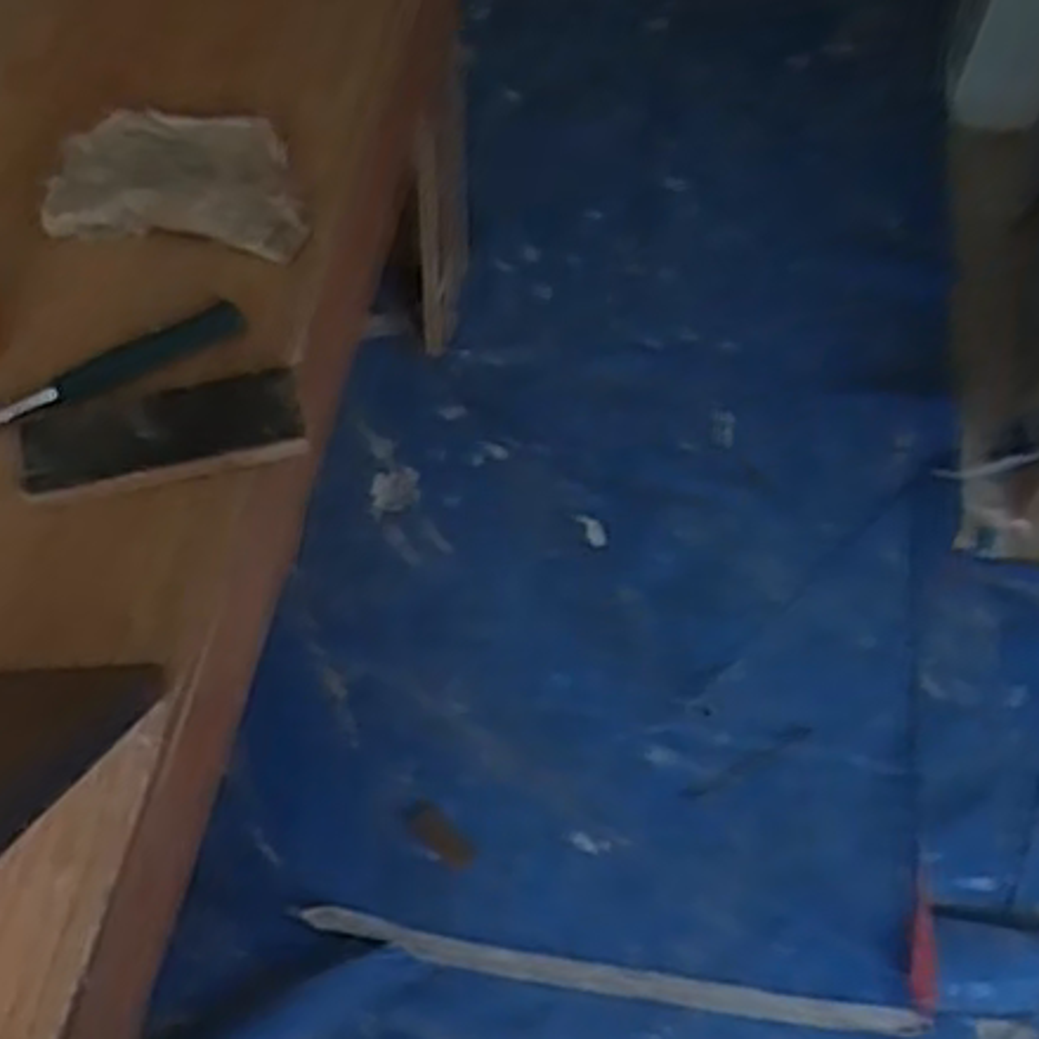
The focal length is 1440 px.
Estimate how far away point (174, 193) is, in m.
1.007
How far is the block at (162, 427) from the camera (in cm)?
90.3
